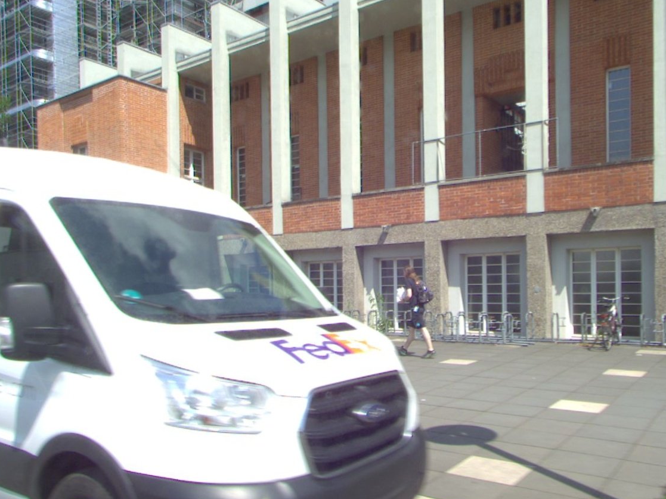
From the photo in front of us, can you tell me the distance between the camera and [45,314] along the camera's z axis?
9.03 feet

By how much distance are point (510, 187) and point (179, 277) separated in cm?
1206

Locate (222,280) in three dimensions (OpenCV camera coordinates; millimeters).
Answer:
(-926, 260, 4932)

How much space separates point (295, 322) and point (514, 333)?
13498mm

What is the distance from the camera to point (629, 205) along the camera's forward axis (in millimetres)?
13466

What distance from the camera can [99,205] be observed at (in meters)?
3.36

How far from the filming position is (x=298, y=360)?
9.00 ft

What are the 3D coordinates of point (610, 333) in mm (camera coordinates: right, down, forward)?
(5746, 1677, 11810)

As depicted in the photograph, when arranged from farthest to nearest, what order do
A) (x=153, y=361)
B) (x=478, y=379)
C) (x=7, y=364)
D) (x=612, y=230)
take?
1. (x=612, y=230)
2. (x=478, y=379)
3. (x=7, y=364)
4. (x=153, y=361)

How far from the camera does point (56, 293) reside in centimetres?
292

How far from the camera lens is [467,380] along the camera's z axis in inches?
356

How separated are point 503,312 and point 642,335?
4.22 m

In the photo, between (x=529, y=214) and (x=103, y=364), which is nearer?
(x=103, y=364)

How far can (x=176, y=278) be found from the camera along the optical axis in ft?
15.9

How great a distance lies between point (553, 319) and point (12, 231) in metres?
12.1

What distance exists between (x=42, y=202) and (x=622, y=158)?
16.4 meters

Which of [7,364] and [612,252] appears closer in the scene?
[7,364]

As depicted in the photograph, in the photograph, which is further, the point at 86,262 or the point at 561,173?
the point at 561,173

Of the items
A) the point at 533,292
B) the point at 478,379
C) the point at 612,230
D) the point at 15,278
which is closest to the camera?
the point at 15,278

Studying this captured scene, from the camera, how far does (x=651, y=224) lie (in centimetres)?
1319

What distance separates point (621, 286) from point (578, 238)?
1.54 m

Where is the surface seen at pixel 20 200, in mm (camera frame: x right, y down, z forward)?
(-1698, -252, 3268)

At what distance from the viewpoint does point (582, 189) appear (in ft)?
46.4
